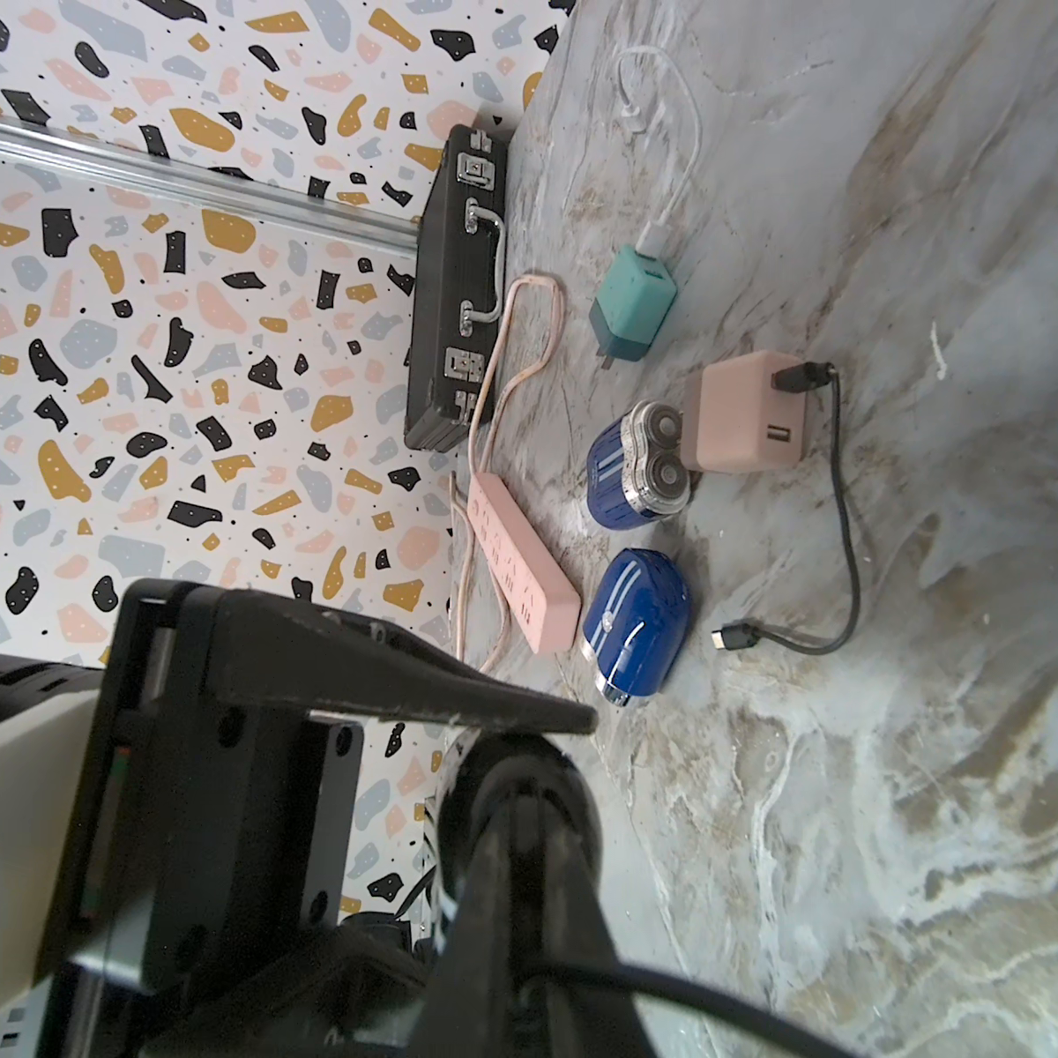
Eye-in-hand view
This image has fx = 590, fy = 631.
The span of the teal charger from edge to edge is 4.2 cm.
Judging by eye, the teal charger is 31.4 cm from the camera.
